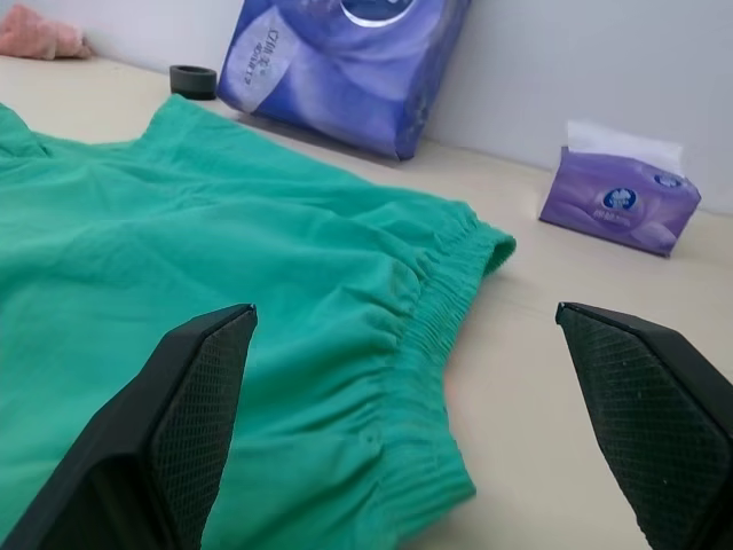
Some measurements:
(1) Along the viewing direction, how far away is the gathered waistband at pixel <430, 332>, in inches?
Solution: 8.9 inches
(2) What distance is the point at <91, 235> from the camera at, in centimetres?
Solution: 21.6 centimetres
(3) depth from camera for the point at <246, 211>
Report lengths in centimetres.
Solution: 25.3 centimetres
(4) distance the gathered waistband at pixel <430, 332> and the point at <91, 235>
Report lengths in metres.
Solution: 0.173 metres
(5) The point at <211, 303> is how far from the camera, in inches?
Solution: 8.2 inches
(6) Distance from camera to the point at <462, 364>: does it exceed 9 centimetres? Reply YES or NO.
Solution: YES
